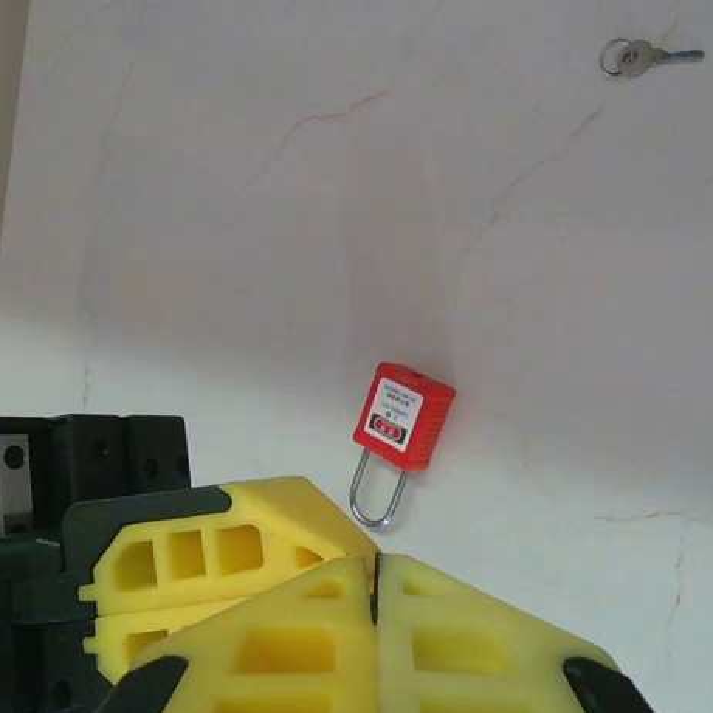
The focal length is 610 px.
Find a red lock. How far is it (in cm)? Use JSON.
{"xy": [406, 406], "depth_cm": 30.4}
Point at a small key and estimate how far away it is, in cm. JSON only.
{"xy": [640, 55], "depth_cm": 26.6}
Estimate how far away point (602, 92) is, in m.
0.275
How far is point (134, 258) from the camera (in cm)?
48.2
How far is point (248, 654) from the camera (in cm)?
7.0
